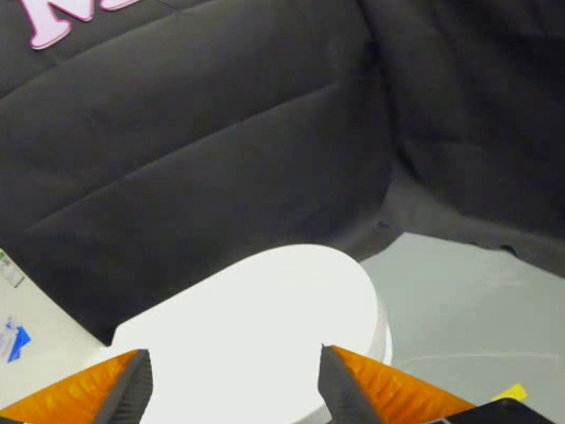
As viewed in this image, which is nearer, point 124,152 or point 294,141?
point 124,152

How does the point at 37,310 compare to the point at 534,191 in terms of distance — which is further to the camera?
the point at 534,191

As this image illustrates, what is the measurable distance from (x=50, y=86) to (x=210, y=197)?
51.0 cm

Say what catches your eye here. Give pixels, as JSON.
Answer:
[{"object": "closed white toilet lid", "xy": [249, 352]}]

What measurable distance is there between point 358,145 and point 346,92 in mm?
167

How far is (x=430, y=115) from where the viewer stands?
82.8 cm

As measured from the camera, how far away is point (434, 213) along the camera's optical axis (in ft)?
2.96

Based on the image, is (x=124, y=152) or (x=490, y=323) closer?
(x=490, y=323)

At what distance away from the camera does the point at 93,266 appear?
794 millimetres

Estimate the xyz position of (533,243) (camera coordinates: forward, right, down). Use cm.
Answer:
(60.5, 54.6, 7.3)

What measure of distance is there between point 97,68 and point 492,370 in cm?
102.0

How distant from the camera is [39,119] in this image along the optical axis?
25.42 inches

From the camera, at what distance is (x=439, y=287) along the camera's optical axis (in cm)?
62.5

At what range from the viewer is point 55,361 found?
0.35 meters

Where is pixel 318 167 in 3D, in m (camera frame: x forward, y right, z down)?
(0.912, 0.096, -0.135)

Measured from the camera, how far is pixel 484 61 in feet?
2.02

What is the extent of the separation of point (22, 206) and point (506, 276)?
1.08 m

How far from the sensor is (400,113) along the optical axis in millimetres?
907
